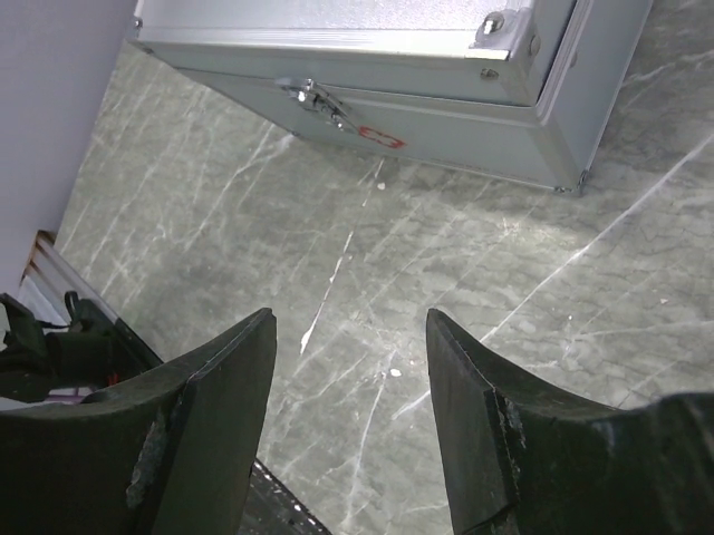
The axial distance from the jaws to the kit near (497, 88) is 6.8 centimetres.
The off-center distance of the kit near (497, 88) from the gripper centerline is 5.2 centimetres right.
